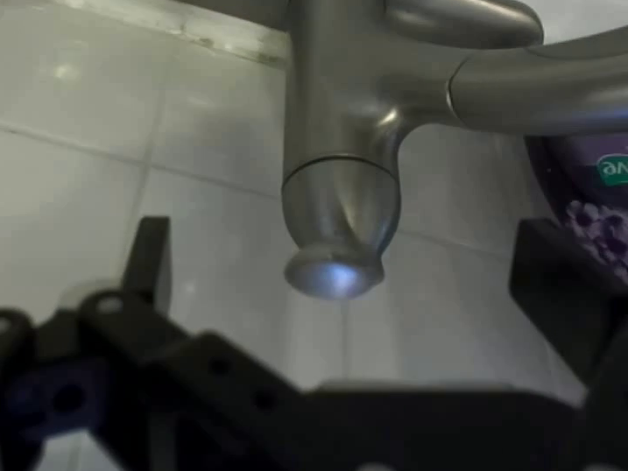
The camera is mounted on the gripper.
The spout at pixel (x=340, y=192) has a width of 0.044m.
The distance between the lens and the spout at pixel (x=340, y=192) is 0.259m.
